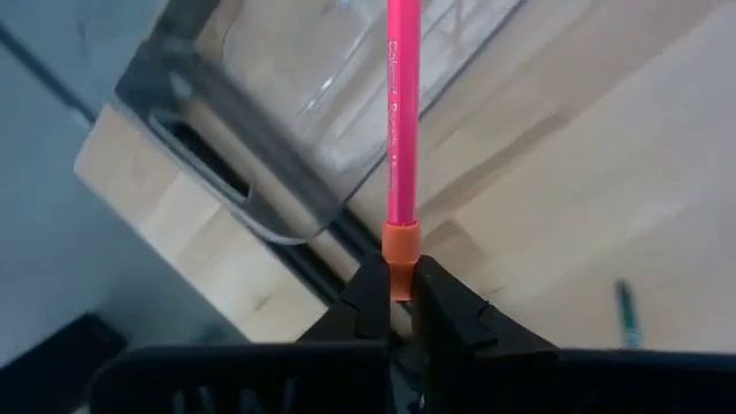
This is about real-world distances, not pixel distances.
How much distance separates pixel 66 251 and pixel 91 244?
17.9cm

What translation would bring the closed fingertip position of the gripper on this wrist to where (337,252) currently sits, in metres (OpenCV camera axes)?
(-0.040, 0.017, 0.217)

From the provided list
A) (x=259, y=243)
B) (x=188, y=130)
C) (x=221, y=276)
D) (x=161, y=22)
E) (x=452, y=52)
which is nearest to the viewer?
(x=452, y=52)

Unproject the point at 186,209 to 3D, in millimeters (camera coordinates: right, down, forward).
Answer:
(-176, -1, 355)

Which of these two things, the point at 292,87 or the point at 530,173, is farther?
the point at 292,87

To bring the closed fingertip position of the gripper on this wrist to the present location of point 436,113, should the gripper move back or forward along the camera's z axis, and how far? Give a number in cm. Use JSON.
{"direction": "forward", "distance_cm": 16.2}

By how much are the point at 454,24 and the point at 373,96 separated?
7.3 centimetres

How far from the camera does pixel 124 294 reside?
1.727 meters

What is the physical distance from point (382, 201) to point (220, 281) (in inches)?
7.63

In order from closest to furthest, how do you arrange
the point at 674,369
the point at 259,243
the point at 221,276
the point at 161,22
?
1. the point at 674,369
2. the point at 161,22
3. the point at 259,243
4. the point at 221,276

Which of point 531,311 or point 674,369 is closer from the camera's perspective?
point 674,369

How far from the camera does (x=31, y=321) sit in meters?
1.991

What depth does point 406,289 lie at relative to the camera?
0.086m

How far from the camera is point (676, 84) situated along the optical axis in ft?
0.751

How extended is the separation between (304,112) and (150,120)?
13.2 centimetres

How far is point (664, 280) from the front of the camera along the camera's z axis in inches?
10.69

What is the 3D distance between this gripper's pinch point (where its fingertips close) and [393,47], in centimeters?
6.2

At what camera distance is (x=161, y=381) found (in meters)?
0.035

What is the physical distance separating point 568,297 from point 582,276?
2.1 cm

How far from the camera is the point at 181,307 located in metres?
1.645

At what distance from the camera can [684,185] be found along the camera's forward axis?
24.7cm

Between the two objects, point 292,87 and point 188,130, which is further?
point 188,130

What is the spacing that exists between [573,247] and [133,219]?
0.407 metres

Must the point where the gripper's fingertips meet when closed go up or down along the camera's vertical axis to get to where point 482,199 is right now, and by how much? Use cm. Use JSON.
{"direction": "up", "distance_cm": 2.8}

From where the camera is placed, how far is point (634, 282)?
0.278 meters

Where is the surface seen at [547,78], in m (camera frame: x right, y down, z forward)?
(0.117, -0.088, 0.246)

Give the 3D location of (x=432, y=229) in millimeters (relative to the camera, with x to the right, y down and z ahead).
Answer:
(50, 15, 304)
